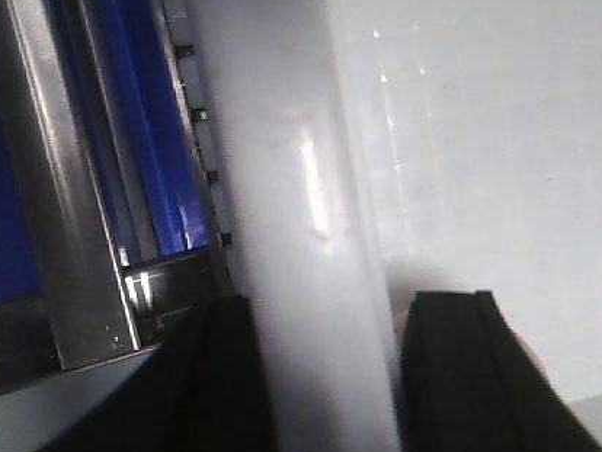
Would the surface at [583, 90] be more than 0.51 m from the camera in this shot? Answer yes or no.
Answer:
no
Range to the surface at [245, 428] (m)? Roughly is fine. Reply in plain English.
Answer:
The camera is 0.09 m from the surface at [245, 428].
Estimate the camera's range to the surface at [538, 361]. [m] Roughly is fine. Reply in plain English.
Answer:
Approximately 0.29 m.
How far do you reckon the surface at [463, 358] is from the surface at [176, 317] (m)? Roughly is fine. Reply in plain English.
Answer:
I get 0.27 m.
From the camera, how far is the surface at [320, 291] (m)? Roughly is fine. Reply in plain English.
Answer:
I'd say 0.08 m.
How far is the surface at [583, 90] away from the surface at [538, 361] (m)? Roughly is fine. Reply in plain English.
Answer:
I get 0.12 m.
depth check: the surface at [322, 175] vs the surface at [176, 317], which is farther
Reply in plain English.
Answer:
The surface at [176, 317] is further away.
What distance separates the surface at [322, 175] from the surface at [245, 428] (m)? Roughly is fine. Reply in plain English.
Answer:
Around 0.03 m, point to point.
